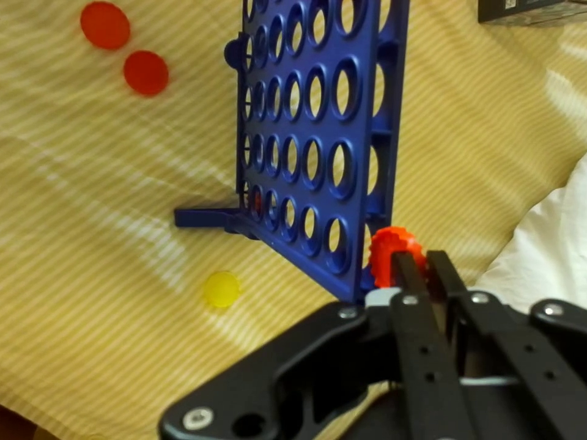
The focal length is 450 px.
Which lateral direction should the orange circle seen at <105, 25> be displaced in so that it is horizontally centred in the frame, the camera remaining stationary? -> right
The yellow circle seen at <222, 285> doesn't move. Which direction in the frame, up or down, does the orange circle seen at <105, 25> have to travel to reach it? -> down
As seen in the frame, should the blue board seen at <295, 133> be carried up or down to reach the yellow circle seen at <222, 285>? -> down
Please say whether the blue board seen at <295, 133> appears left or right of the orange circle seen at <105, 25> in the photo. -> right
To reach the orange circle seen at <105, 25>, which way would the yellow circle seen at <222, 285> need to slide across the image, right or left? -> left
